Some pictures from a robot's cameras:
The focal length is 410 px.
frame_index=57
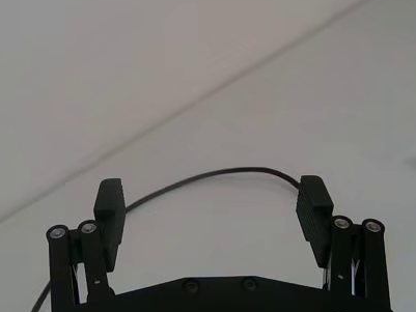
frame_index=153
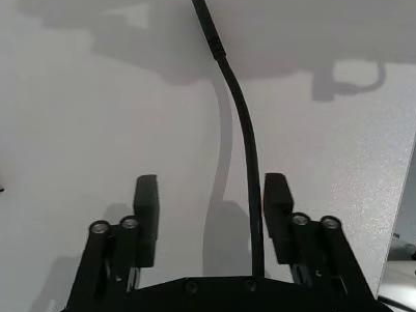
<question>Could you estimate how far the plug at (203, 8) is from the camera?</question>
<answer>9 in.</answer>
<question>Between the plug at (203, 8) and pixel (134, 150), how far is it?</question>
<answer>4 in.</answer>
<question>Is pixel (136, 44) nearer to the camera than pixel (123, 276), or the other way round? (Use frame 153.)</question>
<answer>Pixel (123, 276).</answer>
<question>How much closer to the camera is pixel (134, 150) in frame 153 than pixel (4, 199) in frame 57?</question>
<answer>10 in.</answer>
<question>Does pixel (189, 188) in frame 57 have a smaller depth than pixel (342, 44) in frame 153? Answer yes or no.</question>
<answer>No.</answer>
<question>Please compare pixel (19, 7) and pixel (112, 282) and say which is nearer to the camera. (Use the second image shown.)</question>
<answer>Pixel (112, 282).</answer>
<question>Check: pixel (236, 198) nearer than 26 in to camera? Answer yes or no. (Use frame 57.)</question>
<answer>Yes.</answer>
